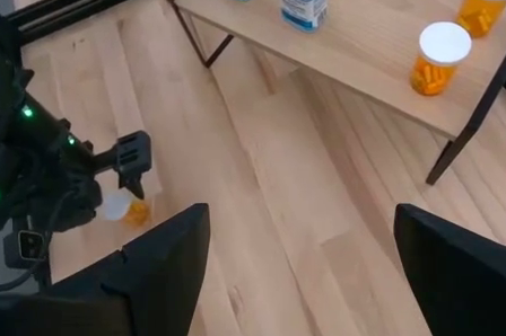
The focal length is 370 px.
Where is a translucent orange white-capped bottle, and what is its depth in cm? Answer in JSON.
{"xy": [446, 43], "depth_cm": 33.1}
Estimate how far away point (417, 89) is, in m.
0.386
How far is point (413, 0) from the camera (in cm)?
43.3
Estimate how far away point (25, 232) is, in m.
0.523
